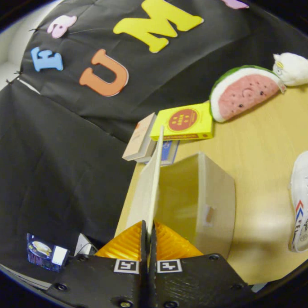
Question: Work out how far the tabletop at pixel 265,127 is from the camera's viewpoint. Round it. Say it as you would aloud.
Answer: thirty-four centimetres

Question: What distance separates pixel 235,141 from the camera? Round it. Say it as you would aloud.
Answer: forty-one centimetres

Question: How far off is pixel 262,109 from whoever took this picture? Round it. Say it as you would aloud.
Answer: thirty-seven centimetres

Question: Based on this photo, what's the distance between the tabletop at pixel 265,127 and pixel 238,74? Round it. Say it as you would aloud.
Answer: twenty centimetres

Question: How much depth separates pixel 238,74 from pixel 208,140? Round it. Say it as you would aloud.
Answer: twenty centimetres

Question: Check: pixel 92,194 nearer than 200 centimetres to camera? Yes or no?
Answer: yes

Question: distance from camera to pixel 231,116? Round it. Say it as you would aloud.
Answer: forty-four centimetres

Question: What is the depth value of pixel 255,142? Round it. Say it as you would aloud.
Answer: thirty-five centimetres

